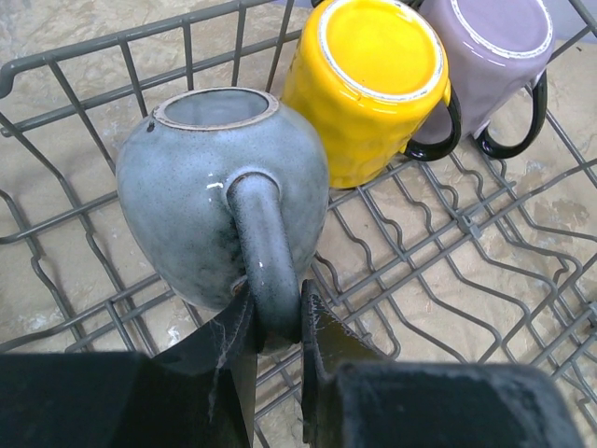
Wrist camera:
Looking through the camera, the spot at (356,275) is about 0.25 meters away.
Between the yellow mug at (373,85) and the upturned grey-blue mug at (187,205), the object deeper in the scene is the yellow mug.
Comparing the spot at (506,303) and the grey mug at (187,177), the more distant object is the spot at (506,303).
In this image, the depth of the spot at (176,117) is roughly 0.15 meters.
